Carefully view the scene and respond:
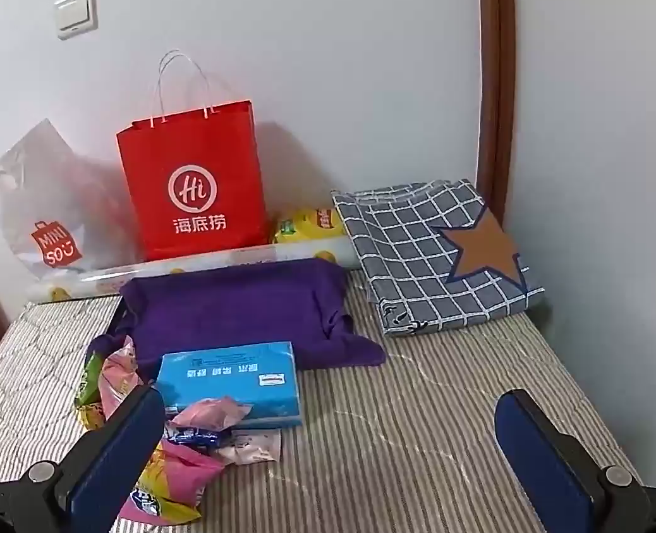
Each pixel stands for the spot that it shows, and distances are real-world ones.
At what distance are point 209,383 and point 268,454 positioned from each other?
95 mm

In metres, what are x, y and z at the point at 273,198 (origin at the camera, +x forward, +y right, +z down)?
(0.762, -0.107, -0.136)

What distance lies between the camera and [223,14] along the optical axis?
569mm

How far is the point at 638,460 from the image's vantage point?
1.237 ft

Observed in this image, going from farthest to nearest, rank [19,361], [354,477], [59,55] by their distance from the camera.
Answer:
[59,55] > [19,361] > [354,477]

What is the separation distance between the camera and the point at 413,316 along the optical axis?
50.0 centimetres

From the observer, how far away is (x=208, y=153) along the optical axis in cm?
57.9

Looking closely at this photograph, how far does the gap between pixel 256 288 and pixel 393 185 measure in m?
0.353

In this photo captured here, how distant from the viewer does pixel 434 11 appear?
1.989 ft

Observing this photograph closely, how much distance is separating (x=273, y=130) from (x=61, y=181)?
15.55 inches

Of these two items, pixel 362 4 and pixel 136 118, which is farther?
pixel 136 118

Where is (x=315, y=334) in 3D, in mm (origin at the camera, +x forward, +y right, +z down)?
(511, -16, 90)

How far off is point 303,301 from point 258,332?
86mm

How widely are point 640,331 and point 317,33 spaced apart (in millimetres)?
708

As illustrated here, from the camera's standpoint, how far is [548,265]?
0.630 metres

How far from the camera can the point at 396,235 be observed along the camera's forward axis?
643 mm

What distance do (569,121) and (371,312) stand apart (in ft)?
1.467

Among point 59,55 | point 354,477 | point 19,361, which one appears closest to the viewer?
point 354,477

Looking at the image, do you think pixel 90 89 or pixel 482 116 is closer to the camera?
pixel 90 89

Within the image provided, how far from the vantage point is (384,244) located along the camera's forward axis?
2.012 ft

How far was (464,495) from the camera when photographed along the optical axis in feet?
1.024

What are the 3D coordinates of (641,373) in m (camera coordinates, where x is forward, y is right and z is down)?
(0.397, 0.438, 0.146)

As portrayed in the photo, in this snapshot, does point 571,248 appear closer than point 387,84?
Yes
